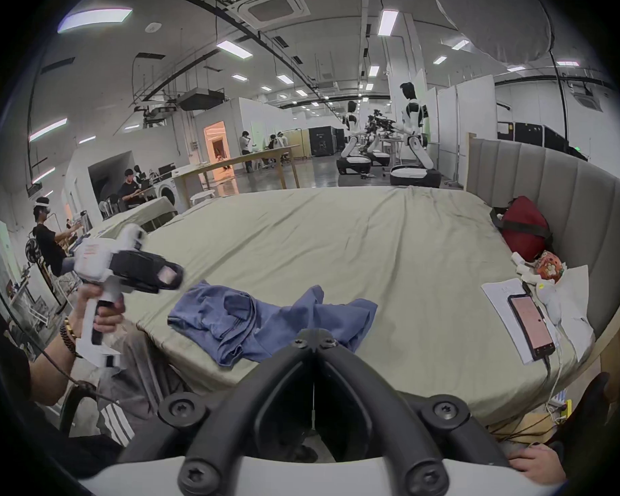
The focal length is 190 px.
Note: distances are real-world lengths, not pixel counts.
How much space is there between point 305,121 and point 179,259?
788.7cm

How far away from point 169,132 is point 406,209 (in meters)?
8.756

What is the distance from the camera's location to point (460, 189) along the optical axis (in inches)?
94.23

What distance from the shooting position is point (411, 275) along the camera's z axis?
1.287ft

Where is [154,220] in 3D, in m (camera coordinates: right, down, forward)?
(-1.766, -0.317, 1.703)

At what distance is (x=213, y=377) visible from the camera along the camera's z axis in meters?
0.252

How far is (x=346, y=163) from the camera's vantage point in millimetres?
3550

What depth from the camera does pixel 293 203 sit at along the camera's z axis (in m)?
0.955

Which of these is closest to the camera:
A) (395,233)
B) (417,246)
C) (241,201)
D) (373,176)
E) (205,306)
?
(205,306)

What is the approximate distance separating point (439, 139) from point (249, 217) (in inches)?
162.30

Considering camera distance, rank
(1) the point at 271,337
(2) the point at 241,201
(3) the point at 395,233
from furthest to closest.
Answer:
(2) the point at 241,201 → (3) the point at 395,233 → (1) the point at 271,337

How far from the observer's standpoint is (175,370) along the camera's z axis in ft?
1.060

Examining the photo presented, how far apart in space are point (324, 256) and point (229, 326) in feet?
0.962

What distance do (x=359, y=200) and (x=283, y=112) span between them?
781.5 cm

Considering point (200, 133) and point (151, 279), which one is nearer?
point (151, 279)

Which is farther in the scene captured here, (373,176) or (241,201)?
(373,176)

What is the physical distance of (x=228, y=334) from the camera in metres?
0.294

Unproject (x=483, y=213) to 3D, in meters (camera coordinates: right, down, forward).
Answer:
(0.755, -0.155, 0.601)

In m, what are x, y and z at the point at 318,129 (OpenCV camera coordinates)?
(0.323, -4.647, 6.587)

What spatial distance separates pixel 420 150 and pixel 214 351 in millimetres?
2800

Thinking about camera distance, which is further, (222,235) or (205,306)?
(222,235)

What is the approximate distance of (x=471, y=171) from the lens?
79.8 cm

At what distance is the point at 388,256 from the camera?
464 millimetres
